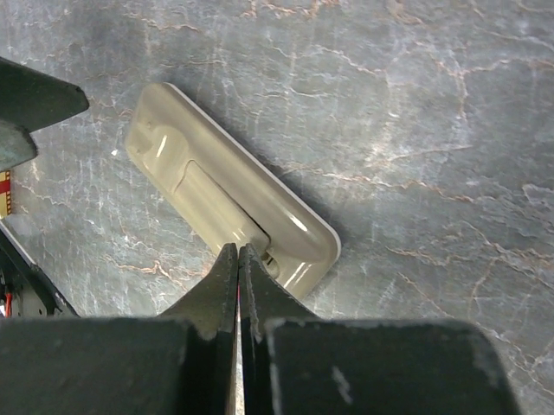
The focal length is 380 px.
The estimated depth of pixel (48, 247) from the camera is 32.0 centimetres.
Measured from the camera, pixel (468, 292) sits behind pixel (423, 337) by 10.4 centimetres.
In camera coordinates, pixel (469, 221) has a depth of 13.5 centimetres.
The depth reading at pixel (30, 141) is 12.8 centimetres.
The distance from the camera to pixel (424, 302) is 14.8 centimetres.
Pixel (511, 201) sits 12.7 centimetres from the camera.
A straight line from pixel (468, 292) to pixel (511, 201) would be 3.5 centimetres long.
